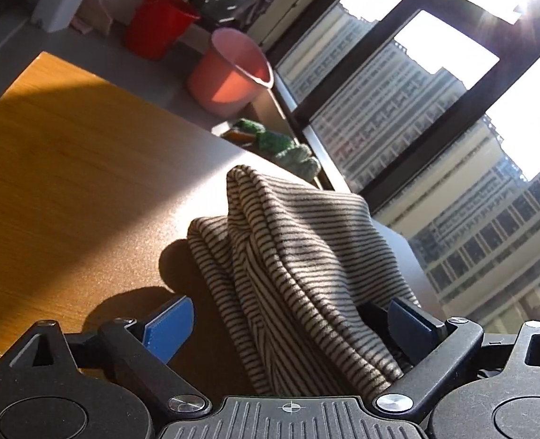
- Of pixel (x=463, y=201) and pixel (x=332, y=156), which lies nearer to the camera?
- pixel (x=463, y=201)
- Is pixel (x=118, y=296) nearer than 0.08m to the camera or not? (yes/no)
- no
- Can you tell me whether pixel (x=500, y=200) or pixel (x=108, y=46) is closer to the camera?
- pixel (x=500, y=200)
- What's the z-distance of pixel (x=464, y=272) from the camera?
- 1.030m
